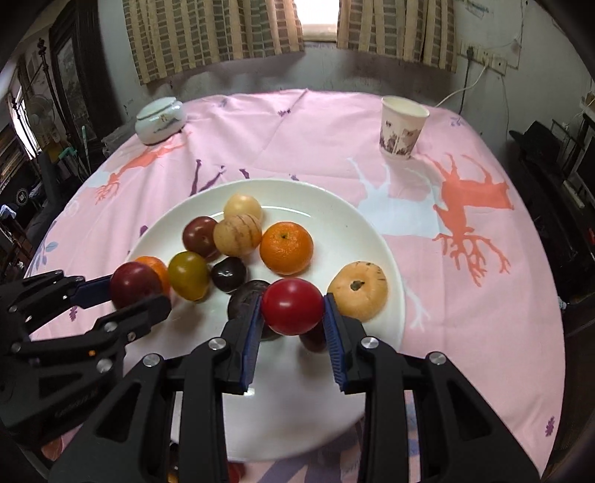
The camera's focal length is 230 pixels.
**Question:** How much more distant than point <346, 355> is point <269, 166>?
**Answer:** 9.4 inches

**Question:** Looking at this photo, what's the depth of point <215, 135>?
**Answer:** 15.6 inches

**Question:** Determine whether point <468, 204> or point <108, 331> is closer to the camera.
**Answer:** Point <108, 331>

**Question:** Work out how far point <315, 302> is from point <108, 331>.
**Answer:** 4.2 inches

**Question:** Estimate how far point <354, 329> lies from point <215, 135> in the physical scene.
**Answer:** 17.1 inches

